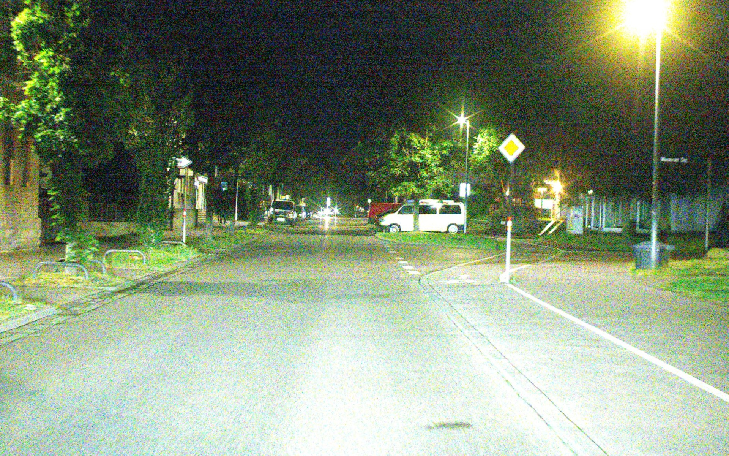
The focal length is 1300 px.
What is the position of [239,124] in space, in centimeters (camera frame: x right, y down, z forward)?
(-448, -358, 4761)

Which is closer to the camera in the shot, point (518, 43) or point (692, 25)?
point (692, 25)

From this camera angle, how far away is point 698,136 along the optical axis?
49.2 metres

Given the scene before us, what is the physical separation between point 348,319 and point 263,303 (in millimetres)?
3052

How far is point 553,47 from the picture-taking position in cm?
6278

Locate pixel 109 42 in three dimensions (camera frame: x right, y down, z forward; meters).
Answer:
(-4.68, -3.33, 24.14)

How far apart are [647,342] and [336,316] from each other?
16.6ft

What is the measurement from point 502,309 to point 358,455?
11511 mm

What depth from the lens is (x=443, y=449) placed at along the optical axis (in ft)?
27.4

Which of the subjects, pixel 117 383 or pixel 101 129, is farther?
pixel 101 129

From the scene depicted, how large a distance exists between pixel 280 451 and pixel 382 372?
161 inches

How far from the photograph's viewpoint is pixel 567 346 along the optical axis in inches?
565

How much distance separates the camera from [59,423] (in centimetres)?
916

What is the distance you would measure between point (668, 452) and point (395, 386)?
11.4 feet

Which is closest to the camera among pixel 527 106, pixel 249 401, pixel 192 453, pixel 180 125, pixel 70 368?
pixel 192 453

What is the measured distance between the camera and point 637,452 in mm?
8112

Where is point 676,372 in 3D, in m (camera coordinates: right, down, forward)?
(2.96, 1.39, 12.24)

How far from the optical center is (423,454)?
320 inches

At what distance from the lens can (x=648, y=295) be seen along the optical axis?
23.1 meters

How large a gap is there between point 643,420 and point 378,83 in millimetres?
62569

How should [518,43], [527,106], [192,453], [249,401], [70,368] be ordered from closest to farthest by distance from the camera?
[192,453] → [249,401] → [70,368] → [527,106] → [518,43]

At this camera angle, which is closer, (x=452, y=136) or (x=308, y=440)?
(x=308, y=440)

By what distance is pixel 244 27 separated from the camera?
4744 cm
